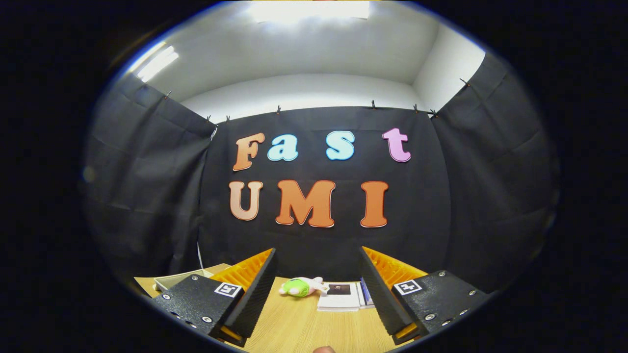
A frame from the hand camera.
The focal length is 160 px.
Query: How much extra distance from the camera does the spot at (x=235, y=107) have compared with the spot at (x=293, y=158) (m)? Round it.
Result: 0.8
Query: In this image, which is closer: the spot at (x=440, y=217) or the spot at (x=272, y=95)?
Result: spot at (x=440, y=217)
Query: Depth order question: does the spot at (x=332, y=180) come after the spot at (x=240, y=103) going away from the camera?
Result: Nope
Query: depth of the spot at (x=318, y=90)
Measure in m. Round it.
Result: 1.9
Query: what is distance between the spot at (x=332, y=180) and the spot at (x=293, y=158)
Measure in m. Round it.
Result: 0.3
